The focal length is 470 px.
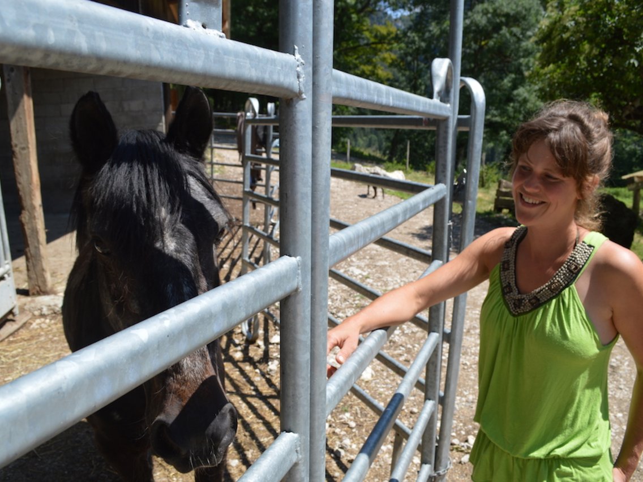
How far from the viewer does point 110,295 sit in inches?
65.8

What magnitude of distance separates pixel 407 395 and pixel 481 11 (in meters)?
24.4

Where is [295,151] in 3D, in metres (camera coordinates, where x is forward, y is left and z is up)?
(0.81, 0.04, 0.15)

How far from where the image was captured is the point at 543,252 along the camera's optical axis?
1.61 metres

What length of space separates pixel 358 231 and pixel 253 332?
11.8 ft

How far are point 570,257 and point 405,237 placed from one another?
7805 mm

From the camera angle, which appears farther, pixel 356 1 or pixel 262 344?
pixel 356 1

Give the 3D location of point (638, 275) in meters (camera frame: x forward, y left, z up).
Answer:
(1.41, -0.93, -0.10)

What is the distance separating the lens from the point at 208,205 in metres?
1.77

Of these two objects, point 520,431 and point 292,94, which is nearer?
point 292,94

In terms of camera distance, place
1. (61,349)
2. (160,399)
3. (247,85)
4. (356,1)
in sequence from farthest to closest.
(356,1) → (61,349) → (160,399) → (247,85)

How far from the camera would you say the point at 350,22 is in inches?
1003

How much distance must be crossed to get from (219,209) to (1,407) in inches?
57.9

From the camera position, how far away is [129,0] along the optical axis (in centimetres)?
568

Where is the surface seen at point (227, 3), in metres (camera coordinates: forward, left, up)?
(6.00, 1.20, 3.01)

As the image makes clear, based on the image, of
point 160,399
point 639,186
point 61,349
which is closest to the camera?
point 160,399

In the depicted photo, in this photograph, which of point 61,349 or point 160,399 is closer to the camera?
point 160,399

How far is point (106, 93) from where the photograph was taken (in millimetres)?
8610

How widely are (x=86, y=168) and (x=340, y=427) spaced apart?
2.47m

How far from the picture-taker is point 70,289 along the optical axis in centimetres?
272

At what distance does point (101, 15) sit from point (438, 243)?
5.58ft

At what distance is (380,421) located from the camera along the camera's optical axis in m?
1.55

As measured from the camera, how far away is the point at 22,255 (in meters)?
6.94
